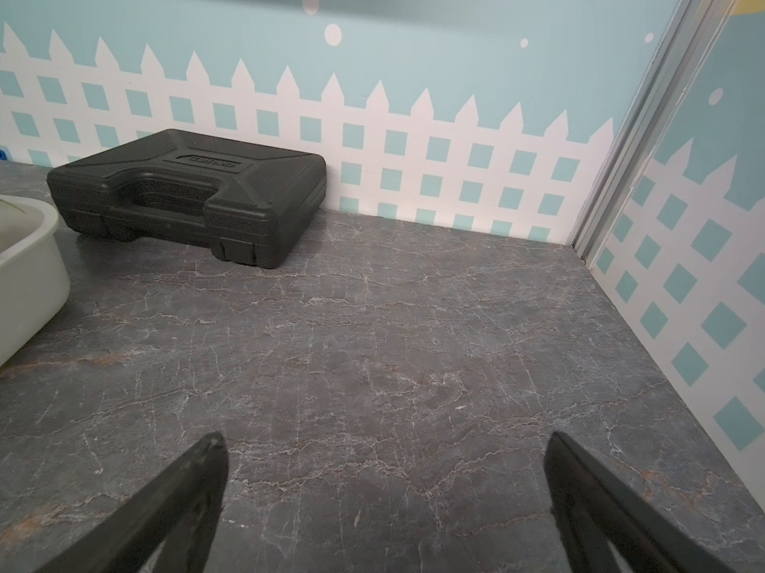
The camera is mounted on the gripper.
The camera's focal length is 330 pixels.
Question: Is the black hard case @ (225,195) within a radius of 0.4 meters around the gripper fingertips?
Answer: Yes.

